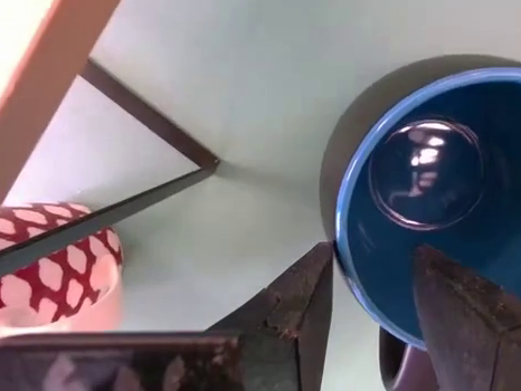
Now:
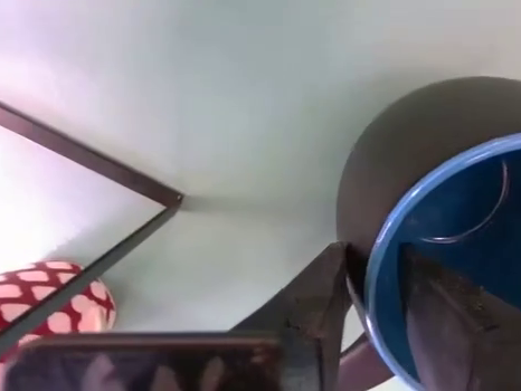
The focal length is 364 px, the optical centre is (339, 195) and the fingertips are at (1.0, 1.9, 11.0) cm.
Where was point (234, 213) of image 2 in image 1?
[265, 187]
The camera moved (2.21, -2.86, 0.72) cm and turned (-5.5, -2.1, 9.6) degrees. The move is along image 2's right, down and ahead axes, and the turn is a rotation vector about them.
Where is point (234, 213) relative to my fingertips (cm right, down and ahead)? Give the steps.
In image 1: (265, 187)
Lens distortion: small
Corrected for the turn = (265, 187) rotated by (5.5, 2.1, -9.6) degrees = (275, 164)
Shift in y = 164 - 213 = -49 px
Pixels from centre = 164 - 195 = -31 px
Depth = (focal length * move down - pixels from centre * move ahead) / shift = (364 * (-2.86) - (-31) * 0.72) / (-49) = (-1041.04 - (-22.32)) / (-49) = -1018.72 / (-49) = 20.8 cm
Right of the camera = (x - centre x) * depth / focal length = (234 - 339) * 20.8 / 364 = -6.0 cm
Down from the camera = (y - centre y) * depth / focal length = (213 - 195) * 20.8 / 364 = 1.0 cm
Offset = (right, down, depth) - fingertips = (-6.0, 1.0, 20.8) - (1.0, 1.9, 11.0) = (-7.0, -0.9, 9.8) cm
Is that point where the fingertips would close? no
